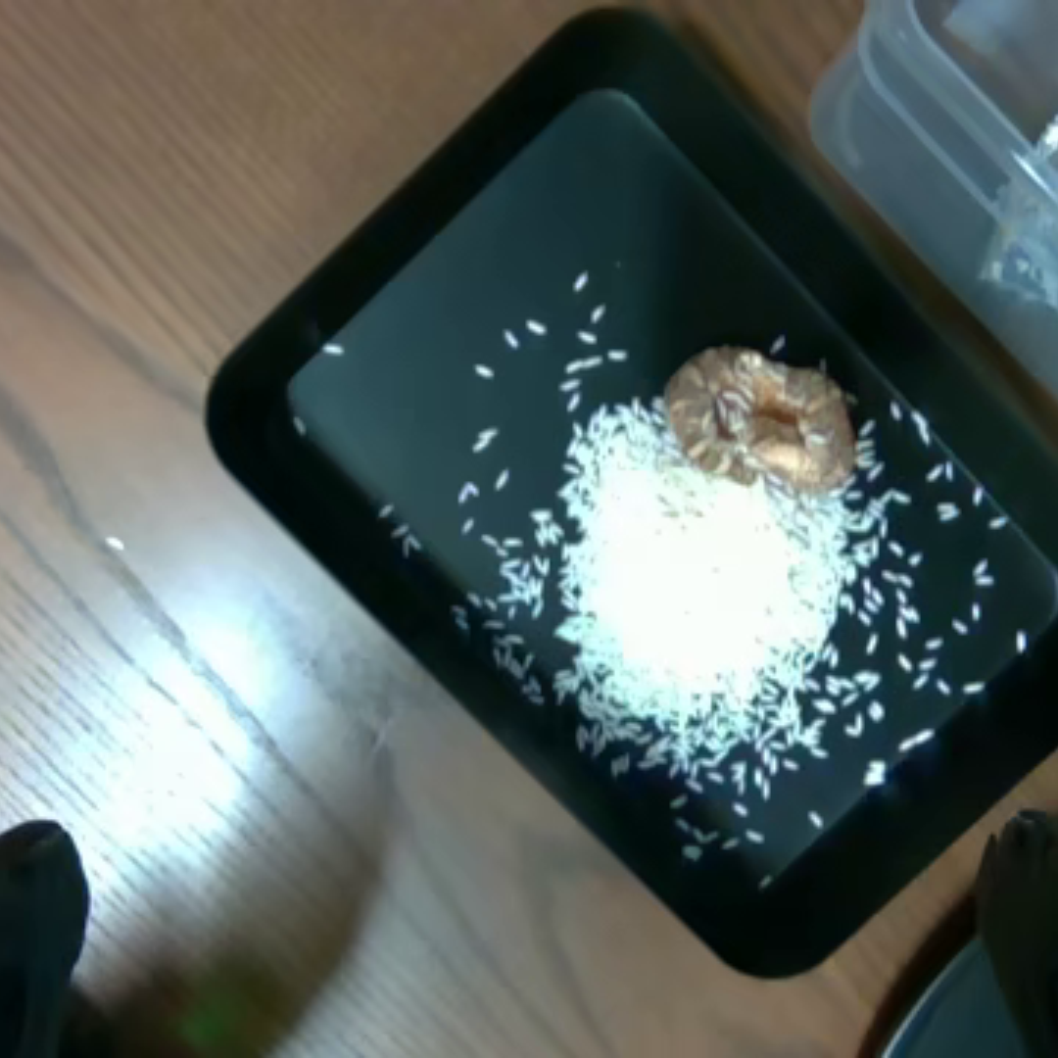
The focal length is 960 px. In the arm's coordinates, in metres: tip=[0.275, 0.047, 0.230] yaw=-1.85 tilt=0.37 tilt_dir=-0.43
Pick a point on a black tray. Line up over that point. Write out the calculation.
Black tray: pixel (609, 174)
Going straight down, the gripper lands at: (494, 566)
Error right in the picture ~ 0.038 m
Error up in the picture ~ 0.132 m
Picture right, in the arm's axes = (cos(yaw), sin(yaw)) = (cos(-1.85), sin(-1.85)) = (-0.276, -0.961)
Picture up, in the arm's axes = (-sin(yaw), cos(yaw)) = (0.961, -0.276)
Move = error right * picture right + error up * picture up = 0.038 * (-0.276, -0.961) + 0.132 * (0.961, -0.276) = (0.116, -0.073) m
Goal = tip + move = (0.275, 0.047) + (0.116, -0.073) = (0.391, -0.026) m
Length of the move = sqrt(0.116**2 + (-0.073)**2) = 0.137 m
Lined up already (within 0.02 m)? 0.137 >= 0.02, so no
